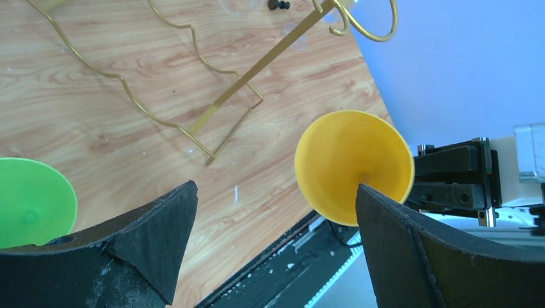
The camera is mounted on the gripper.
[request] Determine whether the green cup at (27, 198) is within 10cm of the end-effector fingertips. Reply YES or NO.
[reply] NO
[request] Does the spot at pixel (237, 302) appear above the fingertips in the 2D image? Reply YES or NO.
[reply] NO.
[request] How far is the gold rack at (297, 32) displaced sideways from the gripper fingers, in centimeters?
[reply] For the gold rack at (297, 32): 2.1cm right.
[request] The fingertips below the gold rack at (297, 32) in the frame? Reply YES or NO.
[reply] YES.
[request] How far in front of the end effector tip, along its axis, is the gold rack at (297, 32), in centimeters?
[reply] 18.5cm or so.
